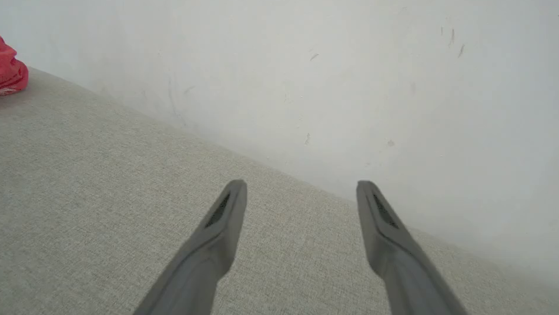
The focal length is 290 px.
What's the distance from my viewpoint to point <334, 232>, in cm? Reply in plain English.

Point <334, 232> sits 29.1 cm from the camera.

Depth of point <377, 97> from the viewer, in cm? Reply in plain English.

The range from the camera to point <377, 97> is 40.4 cm.

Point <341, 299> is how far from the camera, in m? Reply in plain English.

Point <341, 299> is at a depth of 0.224 m.

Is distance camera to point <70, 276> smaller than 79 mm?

No

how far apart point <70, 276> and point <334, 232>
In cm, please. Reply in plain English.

The actual distance between point <70, 276> and point <334, 232> is close to 21.2 cm.

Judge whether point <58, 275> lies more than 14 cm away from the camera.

Yes

